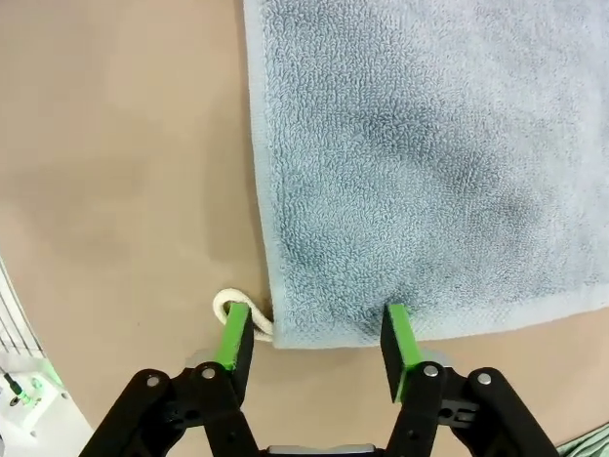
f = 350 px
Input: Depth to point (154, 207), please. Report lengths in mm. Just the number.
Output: 138
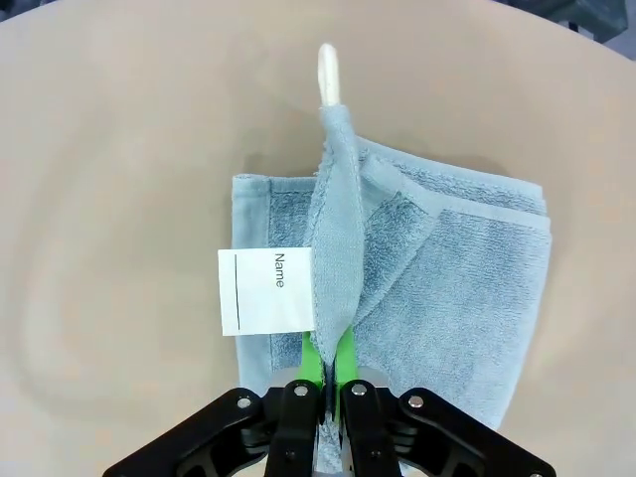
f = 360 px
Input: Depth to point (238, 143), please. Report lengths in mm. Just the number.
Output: 175
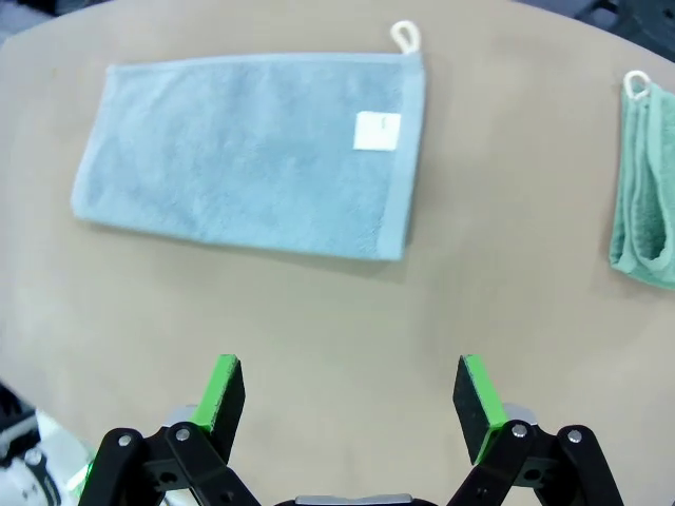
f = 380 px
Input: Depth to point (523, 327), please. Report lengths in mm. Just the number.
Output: 297
